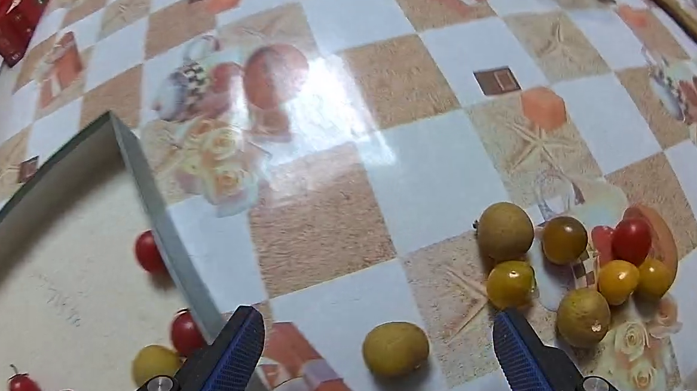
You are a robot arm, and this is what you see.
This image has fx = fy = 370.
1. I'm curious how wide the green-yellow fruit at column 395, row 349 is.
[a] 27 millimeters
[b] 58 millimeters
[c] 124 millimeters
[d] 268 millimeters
[a]
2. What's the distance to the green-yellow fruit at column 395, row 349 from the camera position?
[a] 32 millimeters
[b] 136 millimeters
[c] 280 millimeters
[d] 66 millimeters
[b]
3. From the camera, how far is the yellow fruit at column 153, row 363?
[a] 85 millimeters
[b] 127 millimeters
[b]
